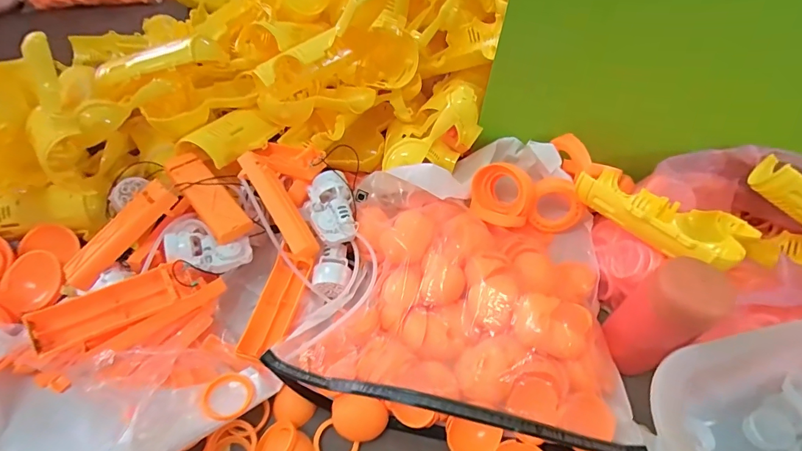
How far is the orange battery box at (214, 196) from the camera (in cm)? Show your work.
Opposite edges: (174, 157), (240, 237)
Real size ~ 9.9 cm
Apparent size = sqrt((240 - 174)**2 + (237 - 157)**2) = 104 px
Focal length ~ 410 px
Distance = focal length * real size / apparent size = 410 * 9.9 / 104 = 39.0 cm
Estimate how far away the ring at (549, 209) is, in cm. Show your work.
Opposite edges: (530, 209), (586, 209)
Real size ~ 5.8 cm
Apparent size = 586 - 530 = 56 px
Distance = focal length * real size / apparent size = 410 * 5.8 / 56 = 42.5 cm
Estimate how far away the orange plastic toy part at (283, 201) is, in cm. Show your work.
Opposite edges: (246, 152), (312, 258)
Real size ~ 11.5 cm
Apparent size = sqrt((312 - 246)**2 + (258 - 152)**2) = 125 px
Distance = focal length * real size / apparent size = 410 * 11.5 / 125 = 37.7 cm
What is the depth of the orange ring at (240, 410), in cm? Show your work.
Opposite edges: (200, 397), (254, 397)
Real size ~ 4.1 cm
Apparent size = 254 - 200 = 54 px
Distance = focal length * real size / apparent size = 410 * 4.1 / 54 = 31.1 cm
